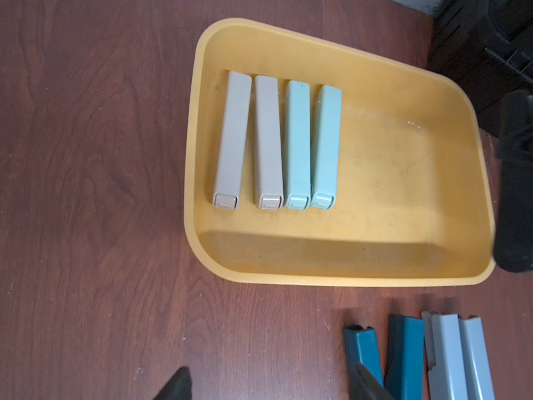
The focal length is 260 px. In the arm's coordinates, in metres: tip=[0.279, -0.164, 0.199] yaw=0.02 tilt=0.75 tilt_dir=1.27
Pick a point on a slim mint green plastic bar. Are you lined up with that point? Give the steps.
Slim mint green plastic bar: at (326, 136)
Spot straight below the gripper: (224, 317)
Gap right in the picture ≈ 0.107 m
Gap up in the picture ≈ 0.190 m
Picture right, in the arm's axes = (cos(yaw), sin(yaw)) = (cos(0.02), sin(0.02)) = (1.000, 0.020)
Picture up, in the arm's axes = (-sin(yaw), cos(yaw)) = (-0.020, 1.000)
Move = gap right × picture right + gap up × picture up = 0.107 × (1.000, 0.020) + 0.190 × (-0.020, 1.000) = (0.103, 0.192) m
New position = tip + move = (0.279, -0.164) + (0.103, 0.192) = (0.382, 0.028) m
Distance to move = √(0.103² + 0.192²) = 0.218 m
Lined up (within 0.02 m)? 0.218 ≥ 0.02, so no
